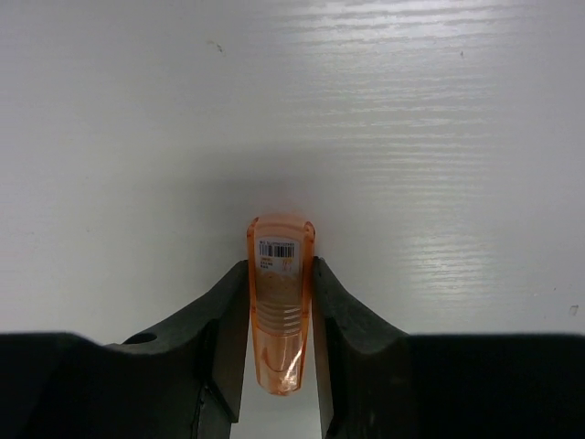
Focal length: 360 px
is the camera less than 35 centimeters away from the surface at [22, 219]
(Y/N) Y
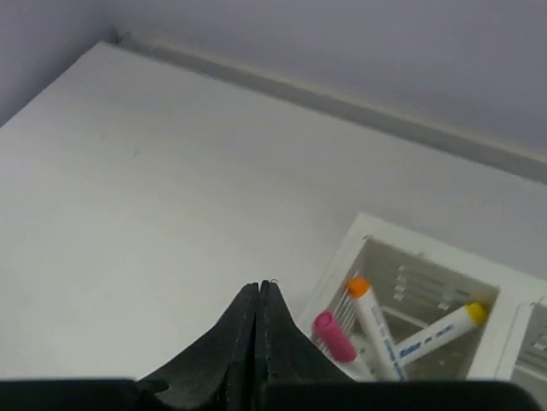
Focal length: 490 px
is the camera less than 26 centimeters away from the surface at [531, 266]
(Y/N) N
